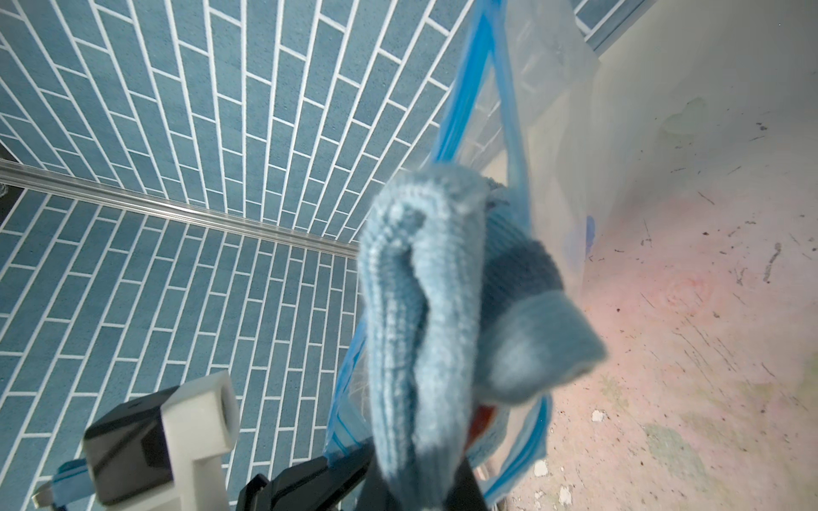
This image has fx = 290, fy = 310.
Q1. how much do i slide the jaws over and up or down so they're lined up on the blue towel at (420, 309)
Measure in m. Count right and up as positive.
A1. [0.001, 0.049]

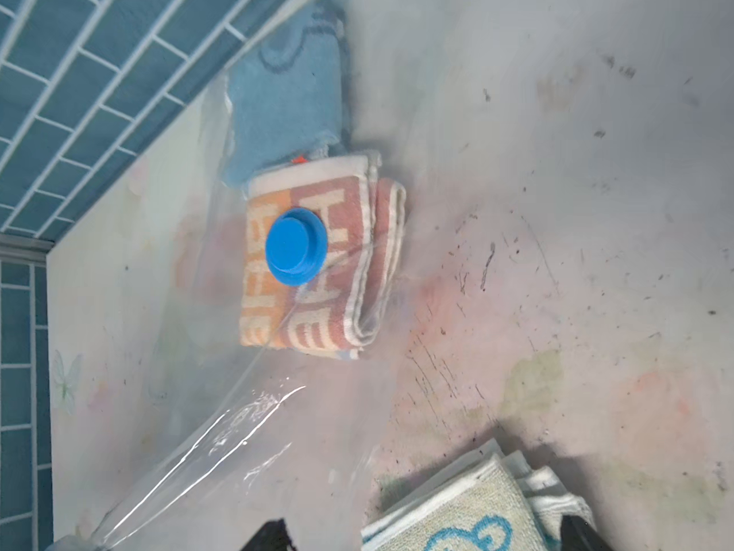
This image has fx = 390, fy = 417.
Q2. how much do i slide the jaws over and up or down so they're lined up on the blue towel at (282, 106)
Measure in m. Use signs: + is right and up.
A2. [-0.113, 0.087]

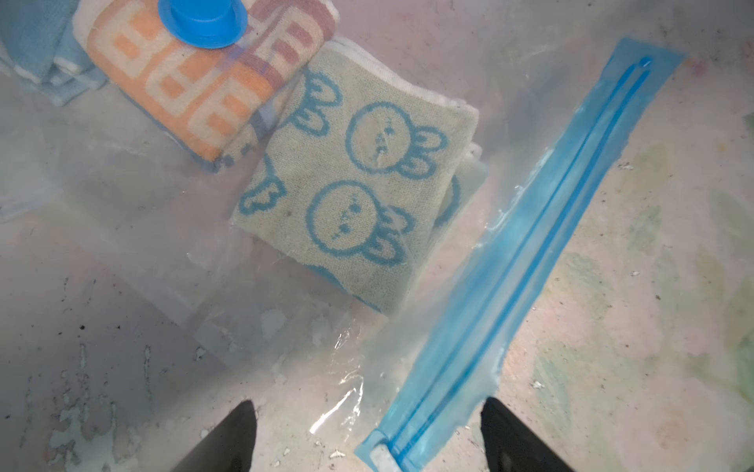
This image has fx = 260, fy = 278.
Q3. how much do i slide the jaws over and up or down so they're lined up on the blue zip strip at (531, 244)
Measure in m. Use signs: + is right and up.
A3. [0.122, 0.004]

